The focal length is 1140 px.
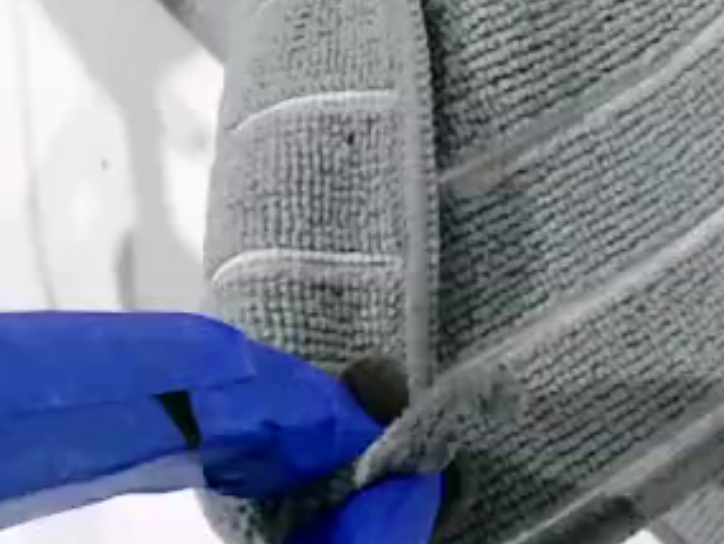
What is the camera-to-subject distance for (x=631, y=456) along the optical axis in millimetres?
134

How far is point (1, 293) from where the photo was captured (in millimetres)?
440

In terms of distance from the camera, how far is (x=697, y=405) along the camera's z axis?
0.13 meters

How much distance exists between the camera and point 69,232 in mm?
393

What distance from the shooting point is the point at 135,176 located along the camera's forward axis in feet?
1.17

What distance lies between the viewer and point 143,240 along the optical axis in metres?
0.36

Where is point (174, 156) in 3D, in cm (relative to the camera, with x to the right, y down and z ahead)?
(-5.3, -3.2, 34.0)

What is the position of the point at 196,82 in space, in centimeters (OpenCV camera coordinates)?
(-4.4, -5.1, 32.7)

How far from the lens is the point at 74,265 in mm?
394

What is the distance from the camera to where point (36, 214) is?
1.340 feet

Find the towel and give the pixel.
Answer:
(712, 125)
